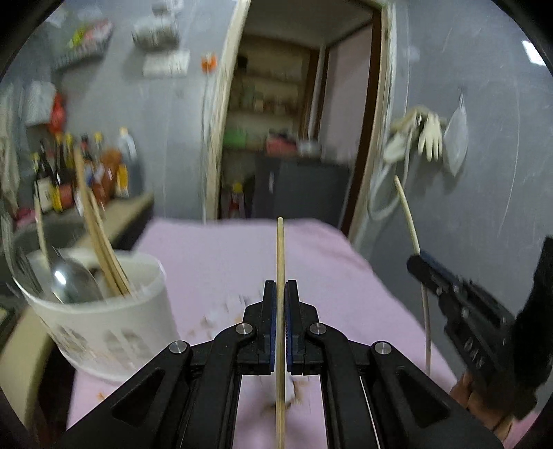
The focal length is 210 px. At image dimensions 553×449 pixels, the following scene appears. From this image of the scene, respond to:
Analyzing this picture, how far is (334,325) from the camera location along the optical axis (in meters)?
0.275

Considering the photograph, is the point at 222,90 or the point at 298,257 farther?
the point at 222,90

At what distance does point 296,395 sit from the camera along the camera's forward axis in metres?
0.171

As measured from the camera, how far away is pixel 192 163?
27.35 inches

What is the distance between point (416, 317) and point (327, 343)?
95.2 centimetres

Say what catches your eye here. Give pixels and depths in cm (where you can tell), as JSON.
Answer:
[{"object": "spoon", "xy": [69, 280]}, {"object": "white holder", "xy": [104, 321]}, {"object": "tan chopstick", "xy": [280, 249], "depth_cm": 13.6}, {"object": "pink cloth", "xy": [225, 259], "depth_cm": 38.3}]

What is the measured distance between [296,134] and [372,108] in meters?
1.227

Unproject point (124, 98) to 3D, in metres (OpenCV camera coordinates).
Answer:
(-0.559, -0.490, 0.499)

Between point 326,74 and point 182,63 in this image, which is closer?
point 182,63

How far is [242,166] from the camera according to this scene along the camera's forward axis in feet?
6.555

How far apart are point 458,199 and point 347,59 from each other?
140.6 centimetres

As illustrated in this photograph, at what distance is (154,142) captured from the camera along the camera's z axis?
0.616 metres

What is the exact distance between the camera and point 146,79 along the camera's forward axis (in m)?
0.497

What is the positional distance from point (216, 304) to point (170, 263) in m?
0.133

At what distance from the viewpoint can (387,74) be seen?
0.693m

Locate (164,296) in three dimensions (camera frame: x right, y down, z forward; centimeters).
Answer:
(-8.6, 4.8, 13.9)

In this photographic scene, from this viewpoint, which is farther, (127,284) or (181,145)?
(181,145)

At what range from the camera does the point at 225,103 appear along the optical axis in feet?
2.109
